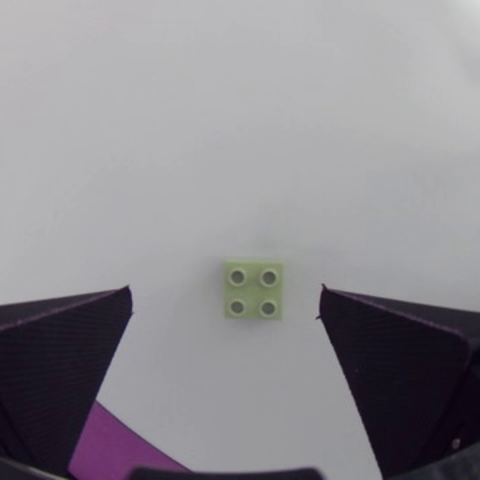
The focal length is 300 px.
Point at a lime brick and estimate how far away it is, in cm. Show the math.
Pixel: (254, 290)
Opposite edges: (225, 288), (282, 289)
Size in the image = √((282 - 225)² + (289 - 288)²) = 57 px
Actual size ≈ 3.0 cm
Distance = focal length × actual size / size in the image = 300 × 3.0 / 57 = 15.8 cm
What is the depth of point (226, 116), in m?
0.177
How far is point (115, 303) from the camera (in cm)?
9.4
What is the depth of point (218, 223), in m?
0.177
